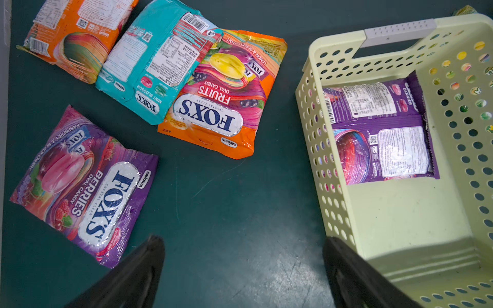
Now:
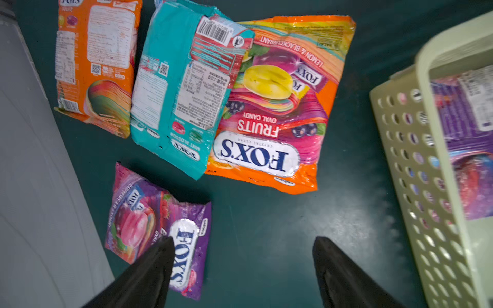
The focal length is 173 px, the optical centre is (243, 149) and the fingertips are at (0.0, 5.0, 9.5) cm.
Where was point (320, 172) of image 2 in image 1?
[257, 141]
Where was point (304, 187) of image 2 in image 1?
[244, 149]
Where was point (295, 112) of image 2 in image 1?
[243, 89]
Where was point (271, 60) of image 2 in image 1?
[232, 52]
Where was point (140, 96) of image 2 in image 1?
[118, 52]
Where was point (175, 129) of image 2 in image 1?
[143, 82]
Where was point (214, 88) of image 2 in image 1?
[185, 56]
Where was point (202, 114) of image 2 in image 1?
[171, 73]
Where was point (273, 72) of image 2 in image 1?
[232, 59]
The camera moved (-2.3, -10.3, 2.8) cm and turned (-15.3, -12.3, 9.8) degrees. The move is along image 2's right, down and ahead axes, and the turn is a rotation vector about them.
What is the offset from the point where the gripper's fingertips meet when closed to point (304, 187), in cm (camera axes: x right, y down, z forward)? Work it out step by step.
Same point in image 1: (244, 149)
Lens distortion: small
Without the rotation = (244, 149) rotated by (15.3, 12.3, -9.8) degrees = (278, 98)
Shift in y = 98 - 187 = -89 px
Pixels from centre = 98 - 149 = -51 px
Depth = (focal length * move down - pixels from centre * move ahead) / shift = (173 * (-10.3) - (-51) * 2.8) / (-89) = (-1781.9 - (-142.8)) / (-89) = -1639.1 / (-89) = 18.4 cm
Right of the camera ~ 6.4 cm
Down from the camera ~ 3.9 cm
Offset = (right, down, depth) - fingertips = (6.4, 3.9, 18.4) - (0.0, 5.0, 9.5) = (6.4, -1.1, 8.9) cm
Between the fingers? no
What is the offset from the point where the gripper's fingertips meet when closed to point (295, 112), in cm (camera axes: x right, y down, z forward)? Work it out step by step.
Same point in image 1: (243, 89)
Lens distortion: small
Without the rotation = (243, 89) rotated by (15.3, 12.3, -9.8) degrees = (267, 26)
Shift in y = 26 - 112 = -86 px
Pixels from centre = 26 - 149 = -123 px
Depth = (focal length * move down - pixels from centre * move ahead) / shift = (173 * (-10.3) - (-123) * 2.8) / (-86) = (-1781.9 - (-344.4)) / (-86) = -1437.5 / (-86) = 16.7 cm
Right of the camera ~ 4.9 cm
Down from the camera ~ -3.3 cm
Offset = (right, down, depth) - fingertips = (4.9, -3.3, 16.7) - (0.0, 5.0, 9.5) = (4.9, -8.3, 7.2) cm
Between the fingers? no
